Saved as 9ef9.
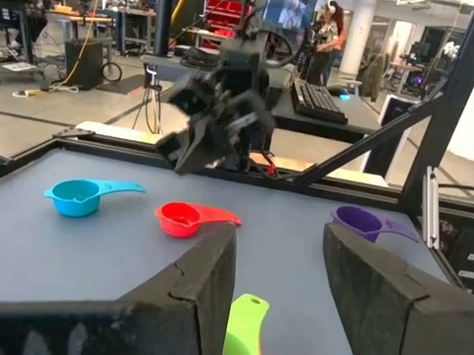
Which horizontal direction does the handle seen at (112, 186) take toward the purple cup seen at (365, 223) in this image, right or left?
Right.
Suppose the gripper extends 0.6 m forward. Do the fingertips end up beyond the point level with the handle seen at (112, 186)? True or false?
True.
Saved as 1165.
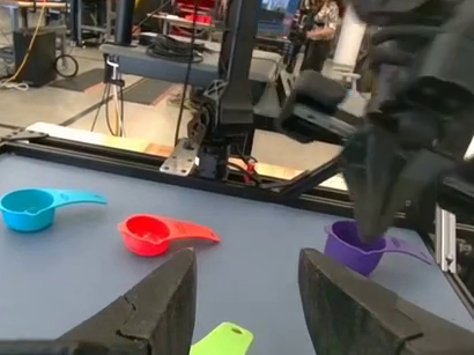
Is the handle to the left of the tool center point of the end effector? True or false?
False.
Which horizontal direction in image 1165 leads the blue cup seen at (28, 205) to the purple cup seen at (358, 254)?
Right.
